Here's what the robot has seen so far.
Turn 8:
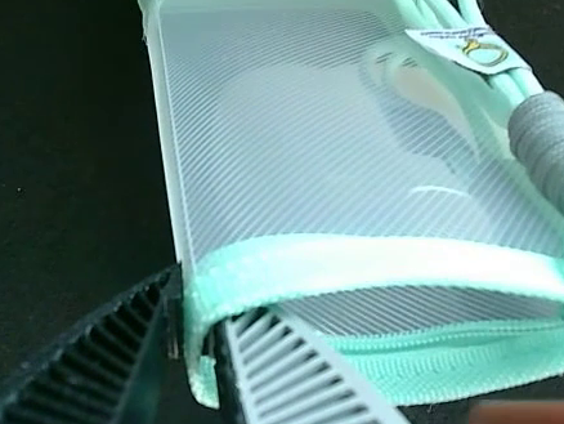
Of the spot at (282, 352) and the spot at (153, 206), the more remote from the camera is the spot at (153, 206).
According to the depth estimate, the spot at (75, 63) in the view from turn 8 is 28.6 centimetres from the camera.
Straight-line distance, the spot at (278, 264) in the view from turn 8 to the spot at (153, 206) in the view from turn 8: 18.5 centimetres.
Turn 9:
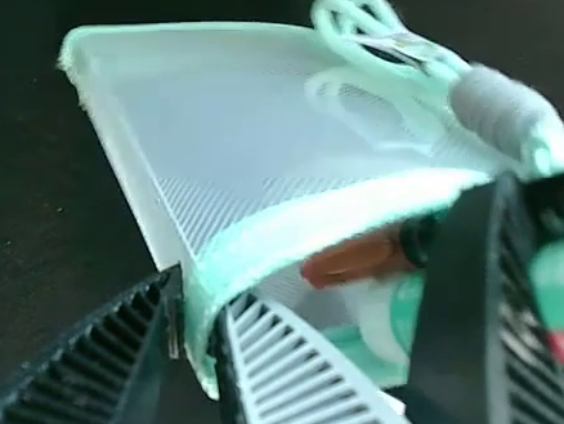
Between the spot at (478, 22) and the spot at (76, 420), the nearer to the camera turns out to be the spot at (76, 420).
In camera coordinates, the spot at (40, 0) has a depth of 29.3 centimetres.
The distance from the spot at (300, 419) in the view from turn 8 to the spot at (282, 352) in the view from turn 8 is 1.6 centimetres.
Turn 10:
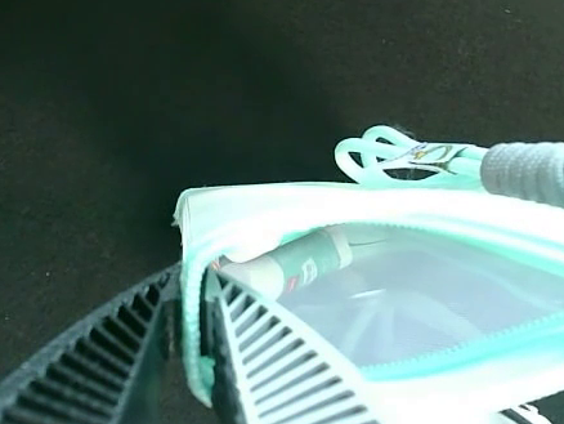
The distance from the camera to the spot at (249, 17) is 29.9 centimetres.
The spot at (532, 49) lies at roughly 32.3 centimetres from the camera.
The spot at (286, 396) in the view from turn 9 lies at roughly 9.3 centimetres from the camera.
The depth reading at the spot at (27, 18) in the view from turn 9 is 29.1 centimetres.
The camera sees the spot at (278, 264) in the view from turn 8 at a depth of 11.9 centimetres.
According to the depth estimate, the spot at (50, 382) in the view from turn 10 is 9.7 centimetres from the camera.
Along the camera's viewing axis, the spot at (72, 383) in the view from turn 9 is 9.5 centimetres out.
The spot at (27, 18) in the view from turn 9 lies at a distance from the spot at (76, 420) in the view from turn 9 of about 26.1 centimetres.
